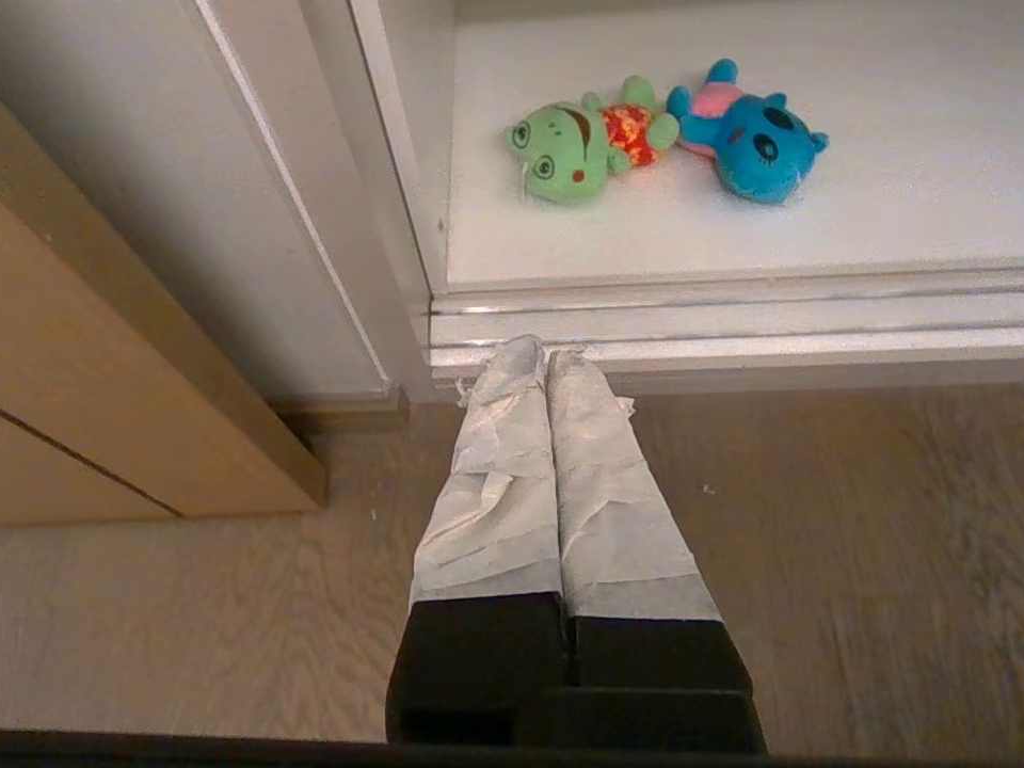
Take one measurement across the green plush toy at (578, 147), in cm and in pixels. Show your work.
True size: about 16.8 cm
Endpoints: (525, 168), (667, 113)
Size in pixels = sqrt((667 - 525)^2 + (168 - 113)^2) = 152 px
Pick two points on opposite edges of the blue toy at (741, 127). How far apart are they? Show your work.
True size: about 15.4 cm
Endpoints: (700, 89), (800, 182)
Size in pixels = sqrt((800 - 700)^2 + (182 - 89)^2) = 137 px
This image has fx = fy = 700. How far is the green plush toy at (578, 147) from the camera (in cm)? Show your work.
Distance from the camera = focal length * true size / size in pixels = 700 * 16.8 / 152 = 77.4 cm
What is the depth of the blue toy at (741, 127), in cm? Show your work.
Distance from the camera = focal length * true size / size in pixels = 700 * 15.4 / 137 = 78.7 cm
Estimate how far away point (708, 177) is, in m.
0.807
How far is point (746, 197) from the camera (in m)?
0.789
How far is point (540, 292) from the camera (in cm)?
77.4
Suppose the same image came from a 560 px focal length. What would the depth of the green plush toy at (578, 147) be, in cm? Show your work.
Distance from the camera = focal length * true size / size in pixels = 560 * 16.8 / 152 = 61.9 cm
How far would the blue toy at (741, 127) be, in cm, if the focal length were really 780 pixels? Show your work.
Distance from the camera = focal length * true size / size in pixels = 780 * 15.4 / 137 = 87.7 cm
